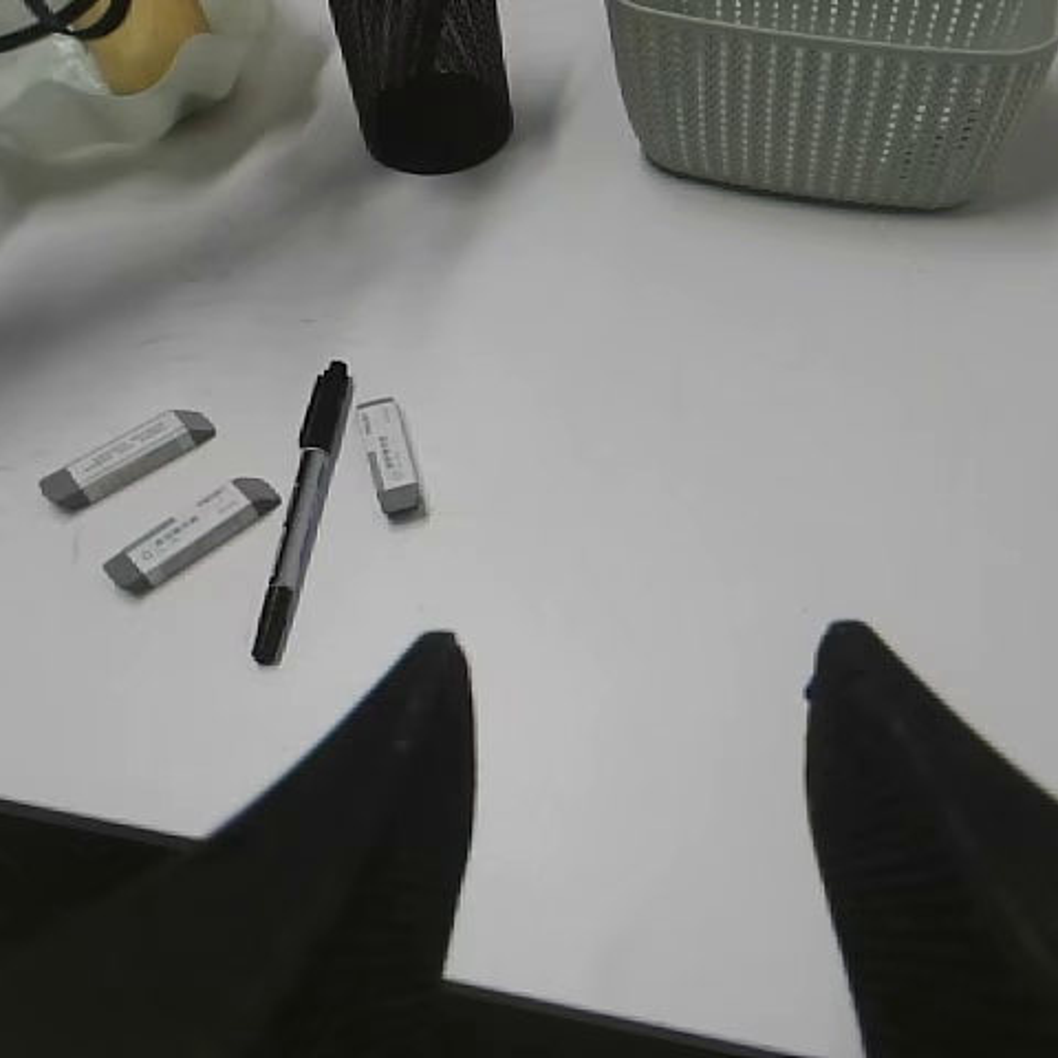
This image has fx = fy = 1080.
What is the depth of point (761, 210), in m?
0.495
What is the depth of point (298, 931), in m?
0.066
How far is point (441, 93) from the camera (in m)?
0.485
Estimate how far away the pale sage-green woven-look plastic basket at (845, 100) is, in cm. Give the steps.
Physical size ~ 16.9 cm
Edges: (627, 104), (1026, 104)
Apparent size = 1026 - 627 = 399 px
Depth = focal length * physical size / apparent size = 1080 * 16.9 / 399 = 45.7 cm
